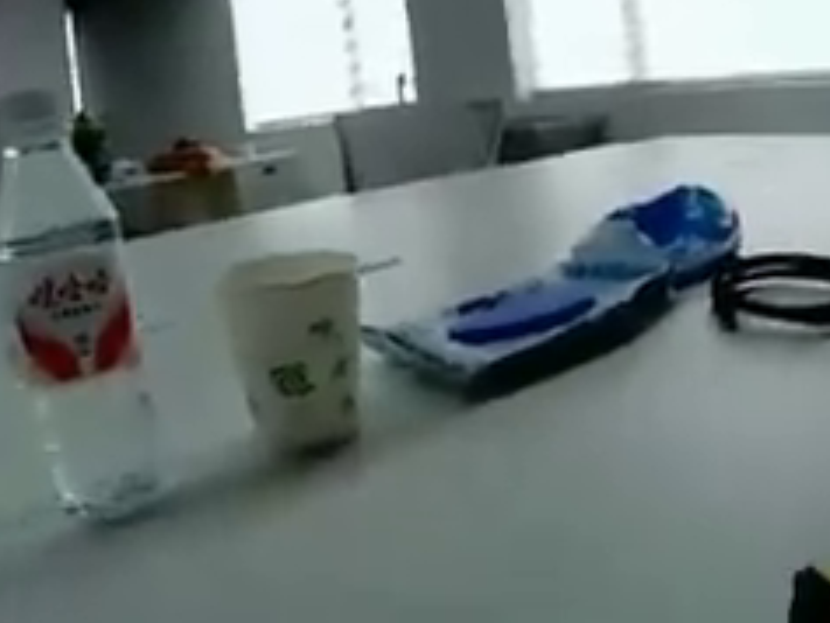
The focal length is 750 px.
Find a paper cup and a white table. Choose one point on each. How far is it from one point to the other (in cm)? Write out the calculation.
Paper cup: pixel (302, 351), depth ≈ 32.7 cm
White table: pixel (432, 572), depth ≈ 22.4 cm
Offset across the image ≈ 7.8 cm
Depth offset = 32.7 - 22.4 = 10.3 cm
Distance = sqrt(offset across the image^2 + depth offset^2) = sqrt(7.8^2 + 10.3^2) = 12.9 cm
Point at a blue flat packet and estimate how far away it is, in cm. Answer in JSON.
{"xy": [502, 320], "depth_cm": 44.3}
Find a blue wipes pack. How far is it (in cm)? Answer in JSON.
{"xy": [677, 222], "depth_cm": 57.6}
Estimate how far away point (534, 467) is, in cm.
28.6
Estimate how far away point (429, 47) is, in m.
3.521
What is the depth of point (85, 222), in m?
0.269
